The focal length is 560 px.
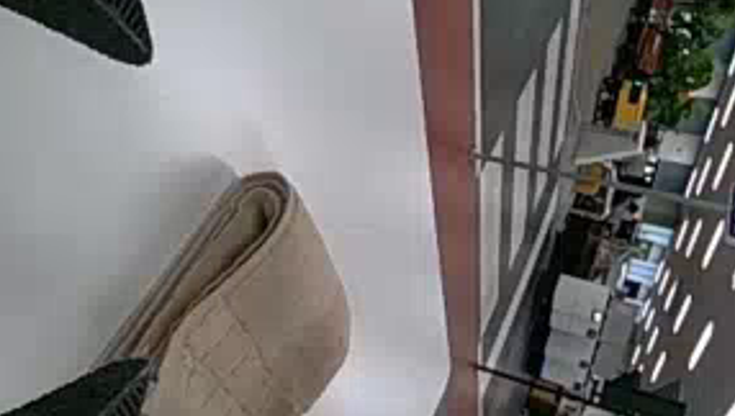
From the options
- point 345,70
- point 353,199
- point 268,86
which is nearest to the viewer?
point 268,86

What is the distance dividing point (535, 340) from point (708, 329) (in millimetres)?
2320

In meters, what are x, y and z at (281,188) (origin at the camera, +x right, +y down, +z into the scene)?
(-0.052, -0.012, 0.337)

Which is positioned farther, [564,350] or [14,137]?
[564,350]

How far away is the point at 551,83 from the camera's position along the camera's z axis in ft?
17.753

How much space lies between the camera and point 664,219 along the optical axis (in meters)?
8.972

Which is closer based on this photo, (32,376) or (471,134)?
(32,376)

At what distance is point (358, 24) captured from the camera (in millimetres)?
446

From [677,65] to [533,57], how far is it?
237.89 inches

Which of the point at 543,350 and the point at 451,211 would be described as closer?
the point at 451,211

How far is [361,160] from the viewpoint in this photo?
50.6 centimetres

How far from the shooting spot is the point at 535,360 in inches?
334.34

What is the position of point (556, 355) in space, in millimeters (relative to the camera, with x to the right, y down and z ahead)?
(2844, 2223, 8294)

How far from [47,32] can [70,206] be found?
3.02 inches

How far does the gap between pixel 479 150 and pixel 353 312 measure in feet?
11.117

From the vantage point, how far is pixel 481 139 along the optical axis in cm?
382.7

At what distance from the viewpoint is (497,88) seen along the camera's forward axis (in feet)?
12.703

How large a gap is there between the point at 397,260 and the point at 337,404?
17.1 cm

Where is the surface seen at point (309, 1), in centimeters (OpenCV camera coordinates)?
(-3.9, -14.1, 38.1)

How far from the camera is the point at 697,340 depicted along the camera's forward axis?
24.800 feet

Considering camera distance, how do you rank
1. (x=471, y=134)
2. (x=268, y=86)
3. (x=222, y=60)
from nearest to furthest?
(x=222, y=60) < (x=268, y=86) < (x=471, y=134)

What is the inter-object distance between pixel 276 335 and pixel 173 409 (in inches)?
3.48

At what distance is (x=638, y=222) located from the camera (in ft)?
29.623
